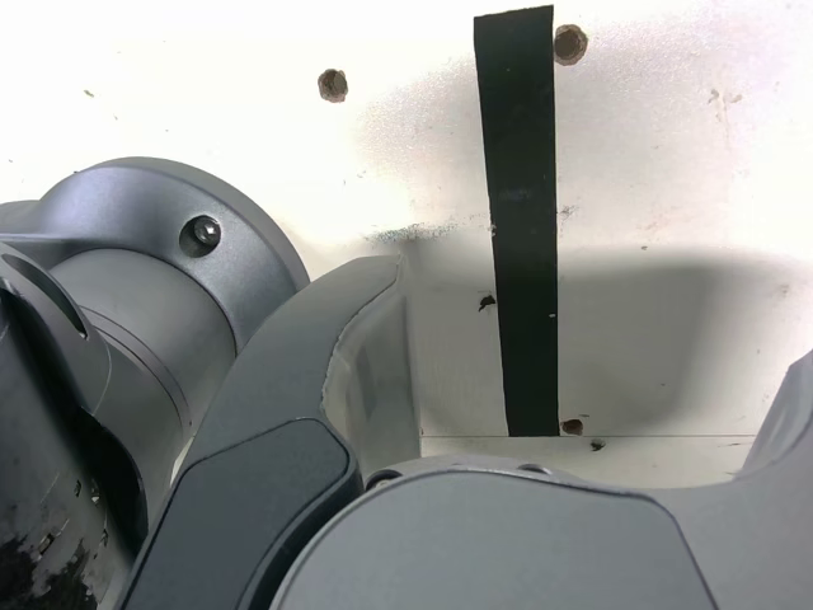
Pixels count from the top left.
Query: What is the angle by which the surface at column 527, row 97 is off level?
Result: roughly 0°
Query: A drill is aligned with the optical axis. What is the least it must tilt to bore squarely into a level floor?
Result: roughly 32°
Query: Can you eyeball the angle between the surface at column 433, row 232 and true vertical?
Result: roughly 90°
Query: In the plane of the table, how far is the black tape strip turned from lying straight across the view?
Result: roughly 81°
